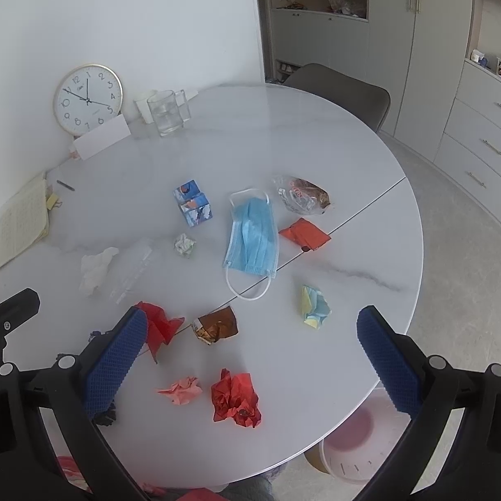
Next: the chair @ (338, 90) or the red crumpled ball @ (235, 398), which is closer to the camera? red crumpled ball
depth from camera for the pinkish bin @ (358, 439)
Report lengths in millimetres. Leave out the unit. 516
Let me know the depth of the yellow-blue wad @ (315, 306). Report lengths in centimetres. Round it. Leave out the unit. 33
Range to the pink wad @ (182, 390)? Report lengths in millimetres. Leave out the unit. 285
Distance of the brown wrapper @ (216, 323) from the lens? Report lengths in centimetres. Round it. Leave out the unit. 34
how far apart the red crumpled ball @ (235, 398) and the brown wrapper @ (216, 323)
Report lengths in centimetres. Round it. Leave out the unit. 11
